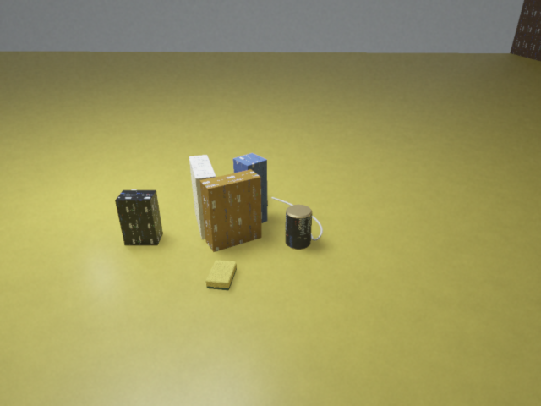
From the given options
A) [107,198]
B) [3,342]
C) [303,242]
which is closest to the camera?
[3,342]

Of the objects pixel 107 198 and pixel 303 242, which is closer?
pixel 303 242

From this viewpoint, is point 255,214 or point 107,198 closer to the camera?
point 255,214

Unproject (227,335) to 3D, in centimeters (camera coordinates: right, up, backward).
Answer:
(-9.0, -27.9, -81.8)

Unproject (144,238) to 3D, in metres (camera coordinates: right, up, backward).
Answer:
(-0.360, -0.100, -1.104)

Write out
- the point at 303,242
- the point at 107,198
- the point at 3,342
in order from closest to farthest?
the point at 3,342
the point at 303,242
the point at 107,198

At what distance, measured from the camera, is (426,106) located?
255.3cm

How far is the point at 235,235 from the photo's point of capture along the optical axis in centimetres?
109.8

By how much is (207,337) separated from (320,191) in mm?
762

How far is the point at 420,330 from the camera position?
32.61 inches

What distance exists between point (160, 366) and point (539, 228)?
3.794ft

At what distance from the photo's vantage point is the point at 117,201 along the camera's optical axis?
1049 mm

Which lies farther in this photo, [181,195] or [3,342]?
[181,195]

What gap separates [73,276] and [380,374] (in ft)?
2.534

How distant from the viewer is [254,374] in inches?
28.84

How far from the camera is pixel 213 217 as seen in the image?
1.037m

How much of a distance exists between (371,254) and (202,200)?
491 millimetres

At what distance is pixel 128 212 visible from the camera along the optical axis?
106.5 centimetres

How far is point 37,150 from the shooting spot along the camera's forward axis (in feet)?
6.005

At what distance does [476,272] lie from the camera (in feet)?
3.285

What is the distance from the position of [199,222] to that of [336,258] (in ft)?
1.306

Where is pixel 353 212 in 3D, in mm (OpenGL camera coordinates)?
(276, -32, -1284)

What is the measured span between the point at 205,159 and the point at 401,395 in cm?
80.2
